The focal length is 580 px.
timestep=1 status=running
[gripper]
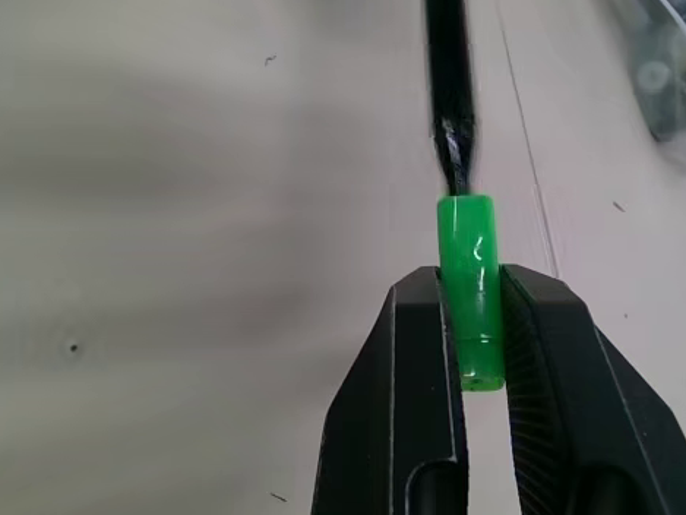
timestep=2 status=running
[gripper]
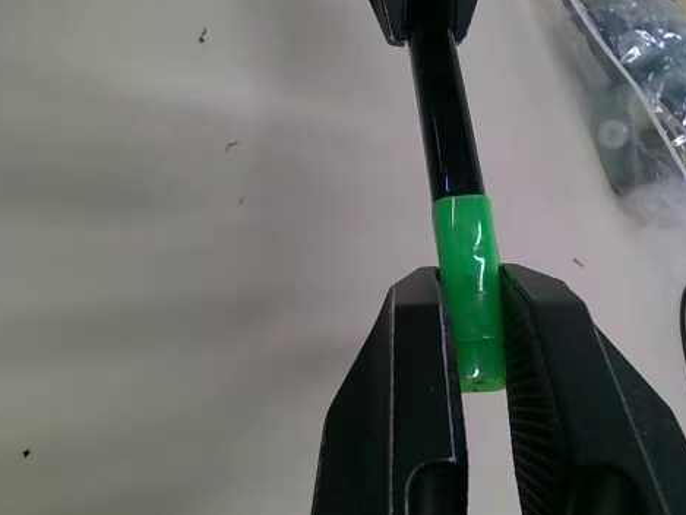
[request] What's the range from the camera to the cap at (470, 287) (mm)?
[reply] 95
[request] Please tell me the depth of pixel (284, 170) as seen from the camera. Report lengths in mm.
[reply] 225
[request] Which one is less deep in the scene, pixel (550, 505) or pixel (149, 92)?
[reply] pixel (550, 505)
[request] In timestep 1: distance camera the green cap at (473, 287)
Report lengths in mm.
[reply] 95
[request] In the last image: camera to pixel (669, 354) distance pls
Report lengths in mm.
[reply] 444
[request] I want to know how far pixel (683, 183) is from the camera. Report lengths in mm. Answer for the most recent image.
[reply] 385
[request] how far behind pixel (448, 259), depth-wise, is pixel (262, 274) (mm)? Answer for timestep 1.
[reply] 85
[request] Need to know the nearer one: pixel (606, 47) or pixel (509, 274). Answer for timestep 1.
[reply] pixel (509, 274)
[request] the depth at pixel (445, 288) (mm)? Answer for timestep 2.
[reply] 97
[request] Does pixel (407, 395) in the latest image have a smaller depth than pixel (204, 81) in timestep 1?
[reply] yep
